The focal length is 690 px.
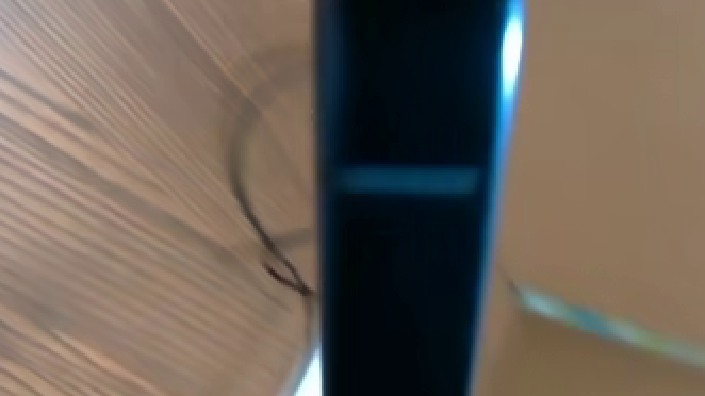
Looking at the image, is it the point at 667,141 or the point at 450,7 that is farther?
the point at 667,141

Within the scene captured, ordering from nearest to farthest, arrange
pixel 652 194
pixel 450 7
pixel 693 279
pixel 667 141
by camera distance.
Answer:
pixel 450 7 → pixel 667 141 → pixel 652 194 → pixel 693 279

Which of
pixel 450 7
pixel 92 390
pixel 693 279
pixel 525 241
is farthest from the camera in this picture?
pixel 525 241

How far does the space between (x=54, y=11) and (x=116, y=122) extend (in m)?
0.078

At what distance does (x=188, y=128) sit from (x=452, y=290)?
0.480 meters

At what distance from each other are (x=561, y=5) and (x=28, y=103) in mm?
374

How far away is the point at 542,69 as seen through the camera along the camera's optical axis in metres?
0.593

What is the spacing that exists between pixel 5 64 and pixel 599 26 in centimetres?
40.4

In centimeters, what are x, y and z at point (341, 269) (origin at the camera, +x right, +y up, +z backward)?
(-0.1, -0.5, -4.5)

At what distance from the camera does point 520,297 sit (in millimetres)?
1066

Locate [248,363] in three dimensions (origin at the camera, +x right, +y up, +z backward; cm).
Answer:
(-9.2, -14.7, -60.8)

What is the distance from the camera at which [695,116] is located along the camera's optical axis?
0.546 metres

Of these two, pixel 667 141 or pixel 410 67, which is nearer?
pixel 410 67

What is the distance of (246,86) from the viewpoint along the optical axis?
1.780 feet

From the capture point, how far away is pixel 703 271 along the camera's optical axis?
2.397 ft

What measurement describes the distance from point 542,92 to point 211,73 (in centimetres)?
29.2

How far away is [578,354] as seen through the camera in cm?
103.0

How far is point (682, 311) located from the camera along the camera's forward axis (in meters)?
0.835

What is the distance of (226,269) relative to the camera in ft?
1.855

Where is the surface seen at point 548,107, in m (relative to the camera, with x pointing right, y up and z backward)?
(0.178, 0.082, -0.633)

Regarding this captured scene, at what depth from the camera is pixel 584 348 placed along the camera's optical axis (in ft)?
3.387

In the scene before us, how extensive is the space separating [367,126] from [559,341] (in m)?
1.086

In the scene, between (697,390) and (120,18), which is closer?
(120,18)
